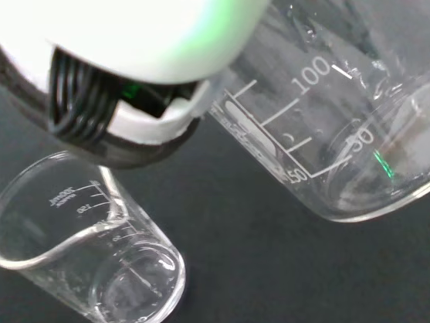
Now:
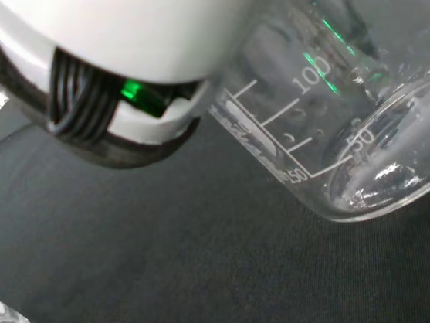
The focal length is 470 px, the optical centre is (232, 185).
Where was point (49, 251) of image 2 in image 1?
[170, 186]
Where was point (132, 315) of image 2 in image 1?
[277, 271]
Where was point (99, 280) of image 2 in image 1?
[235, 231]
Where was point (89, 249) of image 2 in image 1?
[216, 199]
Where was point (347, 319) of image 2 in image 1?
out of view
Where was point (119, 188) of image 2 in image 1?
[235, 148]
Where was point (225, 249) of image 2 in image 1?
[357, 242]
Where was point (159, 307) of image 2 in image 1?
[302, 271]
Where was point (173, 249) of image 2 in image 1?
[306, 226]
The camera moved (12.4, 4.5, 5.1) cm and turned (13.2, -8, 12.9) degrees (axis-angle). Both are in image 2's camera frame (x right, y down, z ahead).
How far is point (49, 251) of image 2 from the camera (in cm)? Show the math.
In image 1: (170, 186)
Lens distortion: small
Without the rotation = (170, 186) rotated by (-13.2, 8, -12.9) degrees = (249, 302)
Disparity in x = 249 − 49 = 200 px
Pixels from centre = 249 − 232 = 17 px
Depth = (focal length × move right − pixels from centre × move ahead) / disparity = (470 × 12.4 − 17 × 5.1) / 200 = (5828 − 86.7) / 200 = 5741.3 / 200 = 28.7 cm
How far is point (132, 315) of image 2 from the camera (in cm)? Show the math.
In image 1: (277, 271)
Lens distortion: small
Without the rotation = (277, 271) rotated by (-13.2, 8, -12.9) degrees = (383, 372)
Disparity in x = 383 − 132 = 251 px
Pixels from centre = 383 − 232 = 151 px
Depth = (focal length × move right − pixels from centre × move ahead) / disparity = (470 × 12.4 − 151 × 5.1) / 251 = (5828 − 770.1) / 251 = 5057.9 / 251 = 20.2 cm
